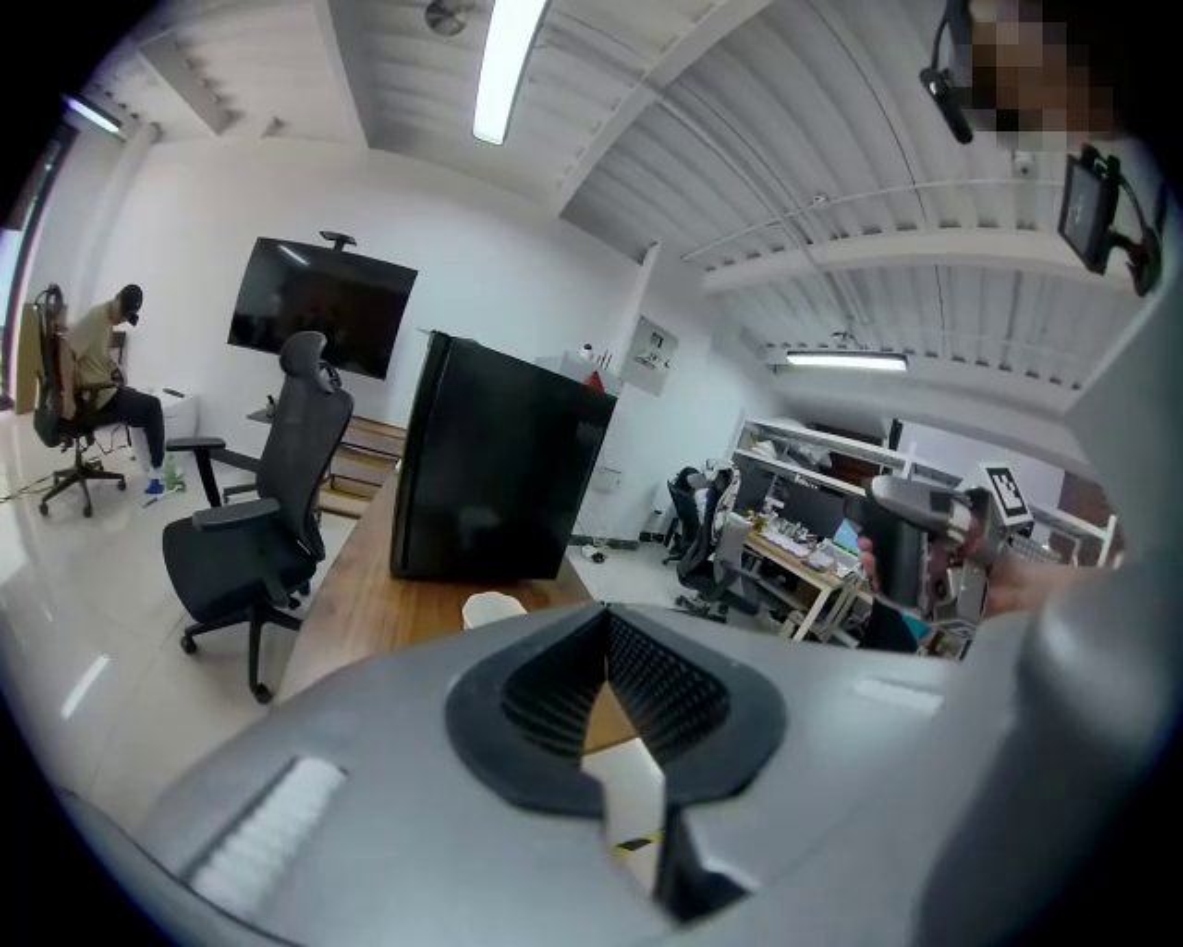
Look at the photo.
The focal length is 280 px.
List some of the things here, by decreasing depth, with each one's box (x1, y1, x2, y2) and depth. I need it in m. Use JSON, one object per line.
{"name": "black office chair", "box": [662, 468, 701, 564], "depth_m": 2.594}
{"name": "black computer monitor", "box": [778, 481, 845, 538], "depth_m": 2.029}
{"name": "black office chair", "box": [677, 468, 762, 621], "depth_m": 1.648}
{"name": "wooden desk", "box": [745, 531, 843, 640], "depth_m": 1.400}
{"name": "wooden desk", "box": [277, 475, 636, 751], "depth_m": 0.361}

